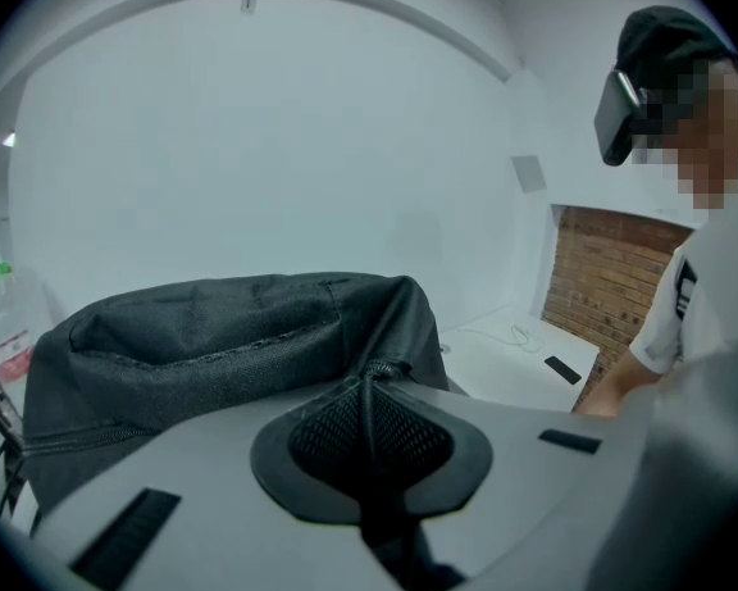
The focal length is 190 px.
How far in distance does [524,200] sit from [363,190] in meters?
0.996

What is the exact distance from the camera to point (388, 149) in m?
0.502

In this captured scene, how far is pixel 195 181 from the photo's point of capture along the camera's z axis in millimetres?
321

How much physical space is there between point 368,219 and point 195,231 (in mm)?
476

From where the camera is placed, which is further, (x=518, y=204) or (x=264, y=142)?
(x=518, y=204)

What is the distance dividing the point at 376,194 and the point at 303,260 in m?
0.294

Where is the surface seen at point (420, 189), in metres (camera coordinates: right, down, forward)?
(0.179, -0.360, 0.596)

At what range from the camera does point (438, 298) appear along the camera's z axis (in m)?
0.802

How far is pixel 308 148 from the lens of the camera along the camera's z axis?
412mm

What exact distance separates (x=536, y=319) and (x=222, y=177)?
4.922 feet

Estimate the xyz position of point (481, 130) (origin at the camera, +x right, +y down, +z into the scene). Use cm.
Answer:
(50.0, -71.4, 61.5)

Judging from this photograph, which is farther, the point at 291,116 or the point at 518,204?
the point at 518,204

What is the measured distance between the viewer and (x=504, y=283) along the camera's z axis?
3.317ft

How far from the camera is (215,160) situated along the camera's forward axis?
1.071 ft

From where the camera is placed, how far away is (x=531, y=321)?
3.001 feet

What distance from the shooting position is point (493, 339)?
32.01 inches

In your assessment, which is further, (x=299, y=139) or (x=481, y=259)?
(x=481, y=259)

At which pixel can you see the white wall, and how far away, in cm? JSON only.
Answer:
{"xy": [273, 142], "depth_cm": 37.0}
